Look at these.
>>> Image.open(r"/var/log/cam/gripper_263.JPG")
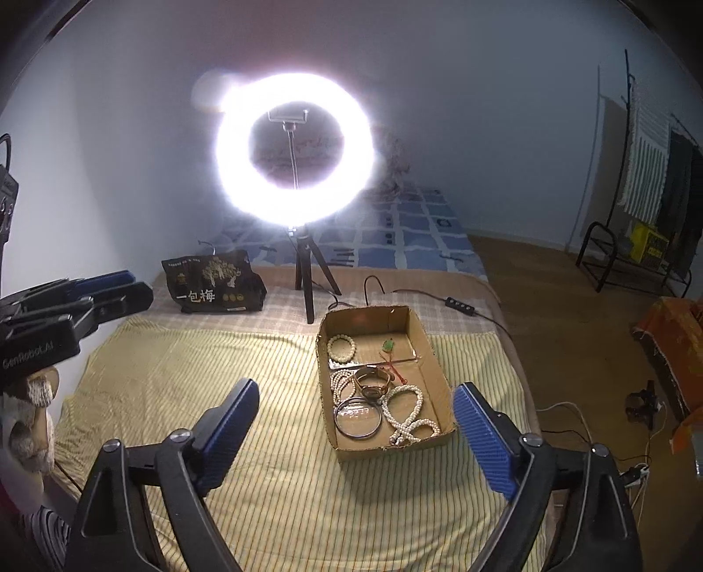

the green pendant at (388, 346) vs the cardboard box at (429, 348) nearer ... The cardboard box.
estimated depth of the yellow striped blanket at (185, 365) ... 460 millimetres.
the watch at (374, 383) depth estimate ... 435 millimetres.
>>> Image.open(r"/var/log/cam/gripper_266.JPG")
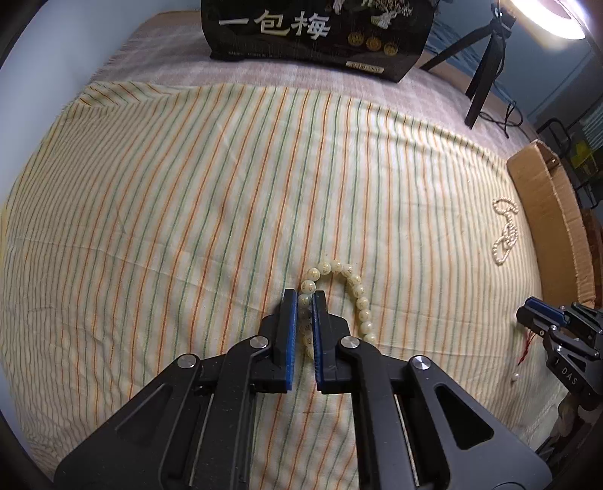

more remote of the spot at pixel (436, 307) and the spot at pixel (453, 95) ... The spot at pixel (453, 95).
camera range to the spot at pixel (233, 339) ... 114 millimetres.
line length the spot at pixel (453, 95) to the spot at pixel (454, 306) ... 317 millimetres.
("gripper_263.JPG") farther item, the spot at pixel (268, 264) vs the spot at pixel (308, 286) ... The spot at pixel (268, 264).
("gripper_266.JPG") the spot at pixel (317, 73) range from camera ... 198 millimetres.
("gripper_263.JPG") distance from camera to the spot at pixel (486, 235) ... 1717 millimetres.
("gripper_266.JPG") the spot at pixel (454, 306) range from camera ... 142 millimetres.
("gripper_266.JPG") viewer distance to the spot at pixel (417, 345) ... 130 millimetres.
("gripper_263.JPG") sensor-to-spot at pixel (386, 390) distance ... 406 millimetres.
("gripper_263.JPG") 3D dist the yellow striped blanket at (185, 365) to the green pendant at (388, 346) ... 406 millimetres.
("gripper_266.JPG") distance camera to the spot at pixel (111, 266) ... 110 millimetres.
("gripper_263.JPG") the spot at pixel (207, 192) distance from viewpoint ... 899 millimetres.
